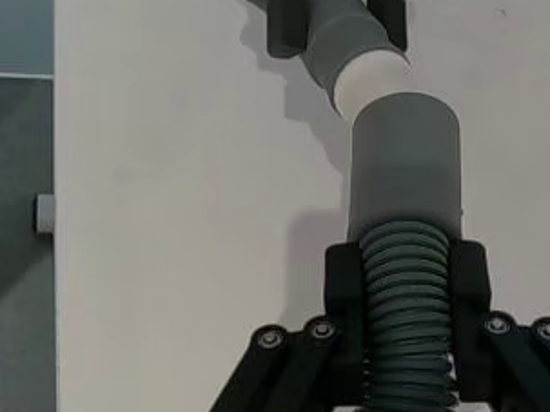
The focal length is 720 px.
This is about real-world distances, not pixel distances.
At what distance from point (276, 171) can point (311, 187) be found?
1.9cm

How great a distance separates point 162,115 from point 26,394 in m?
1.196

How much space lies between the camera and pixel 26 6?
149.0 centimetres

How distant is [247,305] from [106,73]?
0.145 metres

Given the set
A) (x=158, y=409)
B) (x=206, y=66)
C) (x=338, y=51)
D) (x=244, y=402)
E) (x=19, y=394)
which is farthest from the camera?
(x=19, y=394)

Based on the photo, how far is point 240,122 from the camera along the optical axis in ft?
1.222

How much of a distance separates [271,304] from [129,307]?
0.060 metres

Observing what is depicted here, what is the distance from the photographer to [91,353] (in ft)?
0.999

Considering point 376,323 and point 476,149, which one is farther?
point 476,149

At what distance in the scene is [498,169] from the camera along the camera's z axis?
394 mm

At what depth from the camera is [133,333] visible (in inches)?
12.27

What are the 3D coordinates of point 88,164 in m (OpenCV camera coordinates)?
(-0.087, -0.020, 0.351)

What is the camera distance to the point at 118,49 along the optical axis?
0.386m

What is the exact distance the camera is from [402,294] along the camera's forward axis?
0.532ft

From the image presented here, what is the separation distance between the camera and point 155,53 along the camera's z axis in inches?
15.25

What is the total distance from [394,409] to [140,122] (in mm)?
246

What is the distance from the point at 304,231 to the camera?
345 mm

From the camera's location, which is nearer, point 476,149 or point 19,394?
point 476,149

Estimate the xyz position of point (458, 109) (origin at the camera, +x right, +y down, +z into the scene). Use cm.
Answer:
(10.9, -5.7, 41.3)

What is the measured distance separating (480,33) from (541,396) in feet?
1.182

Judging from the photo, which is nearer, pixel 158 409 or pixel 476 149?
pixel 158 409

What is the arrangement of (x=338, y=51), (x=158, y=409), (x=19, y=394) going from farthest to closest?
(x=19, y=394)
(x=158, y=409)
(x=338, y=51)

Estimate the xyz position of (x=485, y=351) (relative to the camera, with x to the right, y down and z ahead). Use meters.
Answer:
(0.046, 0.032, 0.152)
